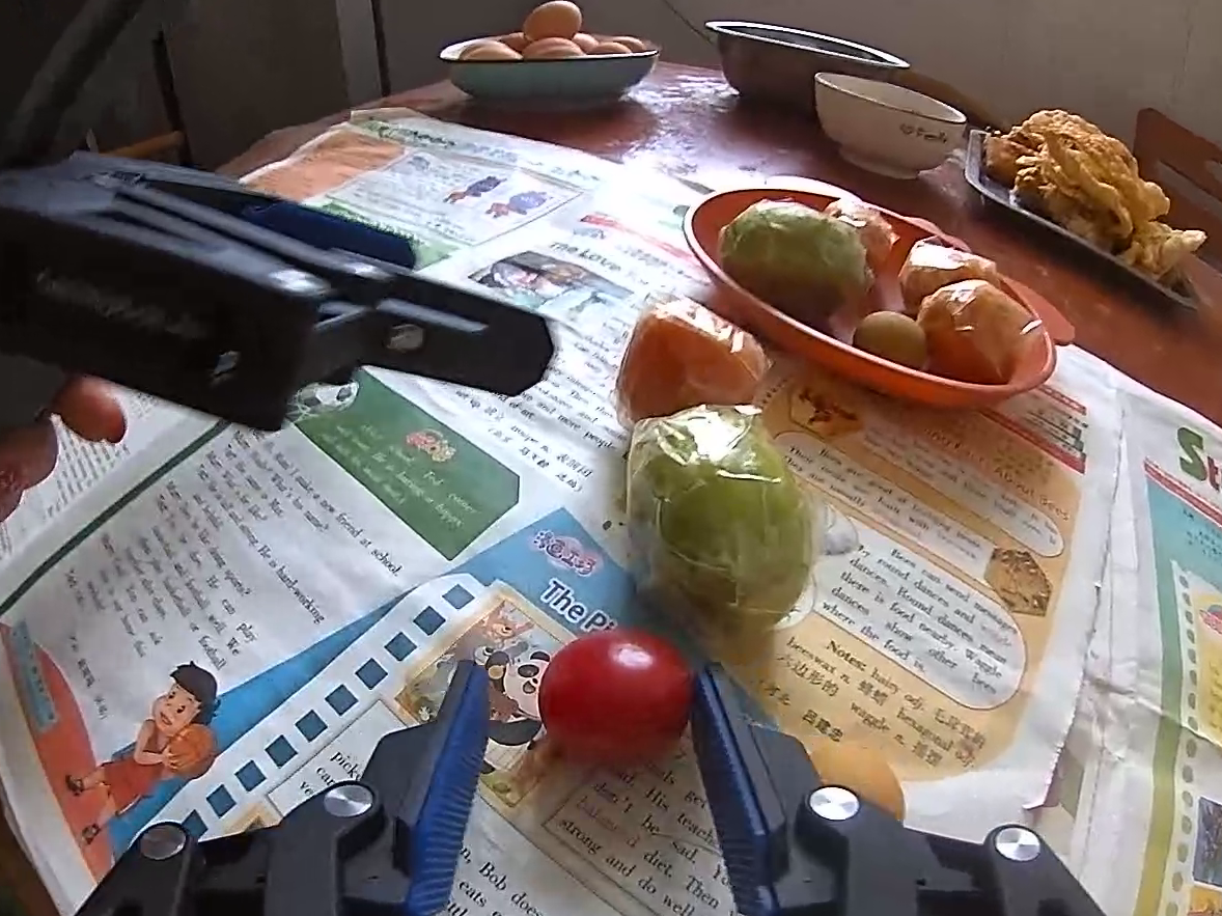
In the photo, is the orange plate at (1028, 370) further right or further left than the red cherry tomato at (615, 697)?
Right.

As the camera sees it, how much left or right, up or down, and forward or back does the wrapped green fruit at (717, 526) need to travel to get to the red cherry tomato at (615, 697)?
Left 20 mm, down 32 mm, back 9 mm.

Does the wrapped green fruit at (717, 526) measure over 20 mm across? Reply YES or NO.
YES.

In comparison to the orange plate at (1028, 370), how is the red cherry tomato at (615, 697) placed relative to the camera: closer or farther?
Closer.

